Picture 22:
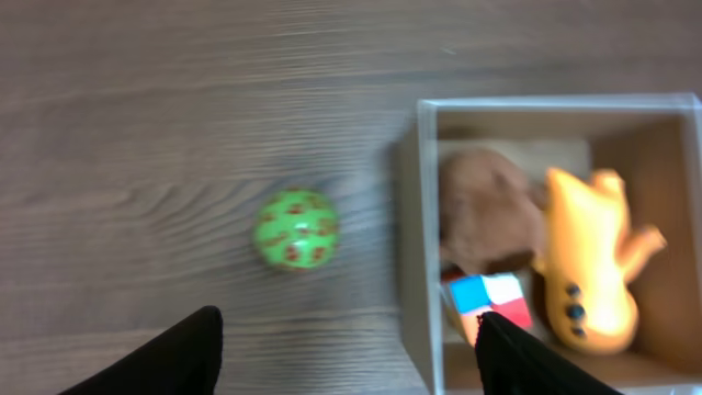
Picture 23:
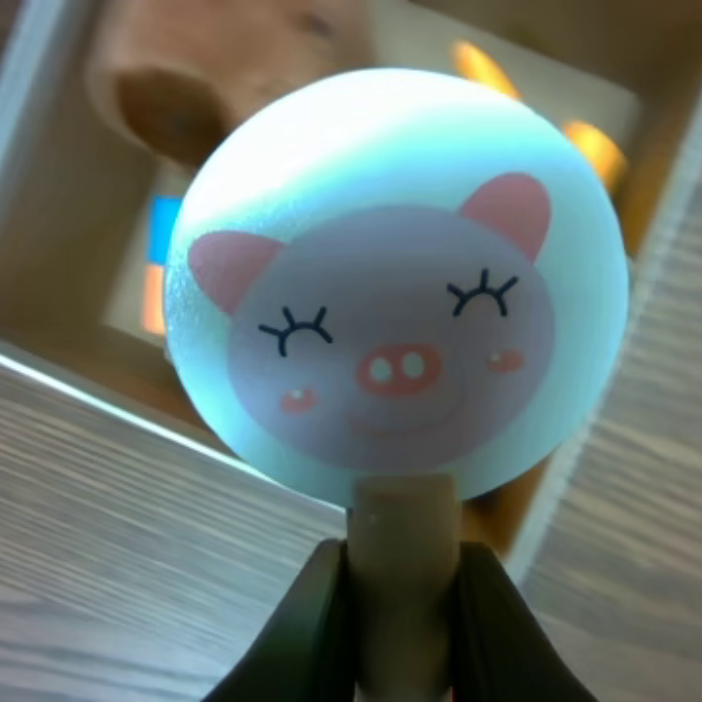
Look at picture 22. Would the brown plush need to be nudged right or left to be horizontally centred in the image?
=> left
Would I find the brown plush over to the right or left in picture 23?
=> left
